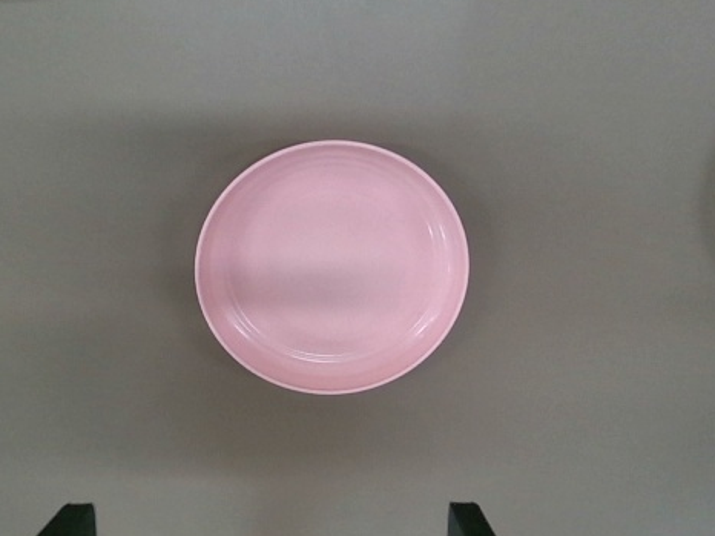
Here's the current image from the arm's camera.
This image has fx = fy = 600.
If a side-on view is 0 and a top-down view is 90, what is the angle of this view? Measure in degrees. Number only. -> 68
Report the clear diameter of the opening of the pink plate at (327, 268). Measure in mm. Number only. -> 186
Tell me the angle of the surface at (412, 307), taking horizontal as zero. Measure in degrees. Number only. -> 20
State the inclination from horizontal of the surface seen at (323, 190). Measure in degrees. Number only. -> 3
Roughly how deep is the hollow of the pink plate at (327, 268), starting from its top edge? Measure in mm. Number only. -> 19
